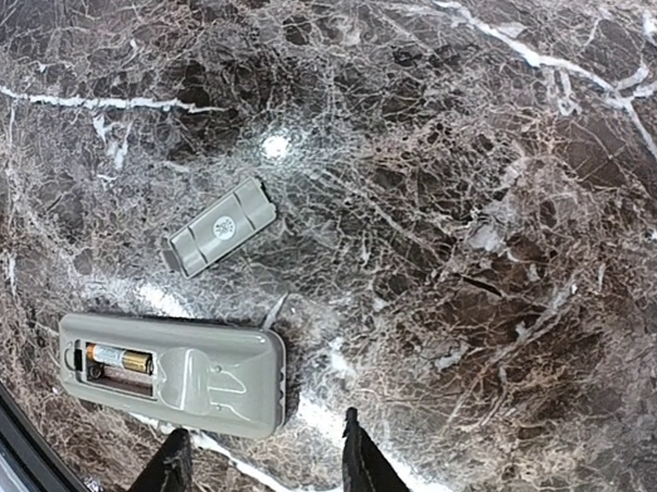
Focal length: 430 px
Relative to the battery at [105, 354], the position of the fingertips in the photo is lower.
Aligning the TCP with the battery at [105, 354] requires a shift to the left.
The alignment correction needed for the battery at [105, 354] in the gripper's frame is 8.1 centimetres to the left and 5.6 centimetres down.
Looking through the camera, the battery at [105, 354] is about 20.1 centimetres away.
